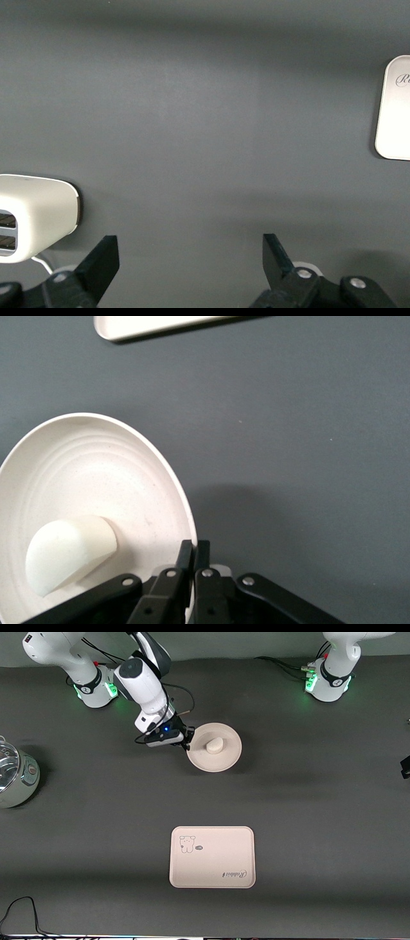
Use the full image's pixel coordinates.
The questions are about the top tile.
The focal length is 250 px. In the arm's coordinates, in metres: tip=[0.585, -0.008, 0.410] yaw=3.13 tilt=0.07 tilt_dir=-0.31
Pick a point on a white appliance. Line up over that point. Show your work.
White appliance: at (32, 214)
Where the gripper would land: (214, 171)
Offset right in the image ≈ -0.329 m
Offset up in the image ≈ -0.058 m
Image right, in the arm's axes = (cos(yaw), sin(yaw)) = (cos(3.13), sin(3.13)) = (-1.000, 0.012)
Image up, in the arm's axes = (-sin(yaw), cos(yaw)) = (-0.012, -1.000)
Move = offset right · image right + offset up · image up = -0.329 · (-1.000, 0.012) + (-0.058) · (-0.012, -1.000) = (0.330, 0.054) m
New position = tip + move = (0.585, -0.008) + (0.330, 0.054) = (0.915, 0.046) m
Length of the move = √(0.330² + 0.054²) = 0.334 m
Lined up already (within 0.02 m)? 0.334 ≥ 0.02, so no
